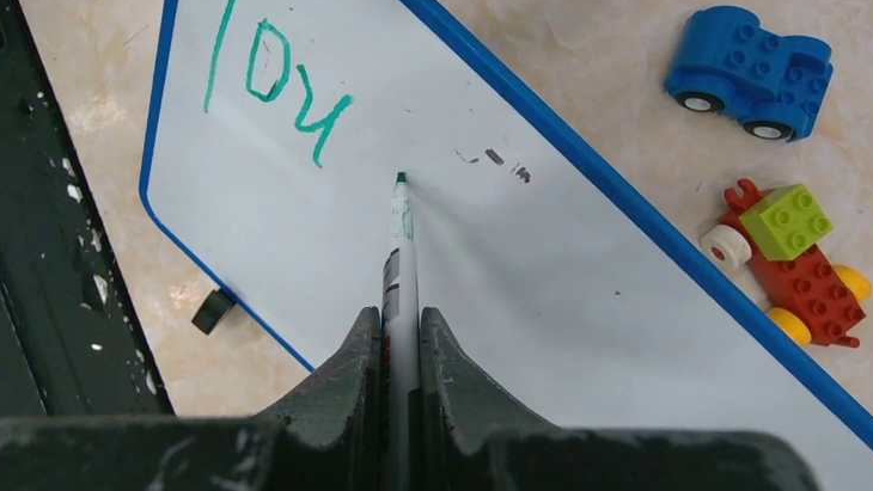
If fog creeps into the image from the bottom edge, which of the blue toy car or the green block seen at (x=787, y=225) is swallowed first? the green block
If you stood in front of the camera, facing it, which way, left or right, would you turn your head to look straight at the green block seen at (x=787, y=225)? left
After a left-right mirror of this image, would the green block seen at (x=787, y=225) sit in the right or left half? left
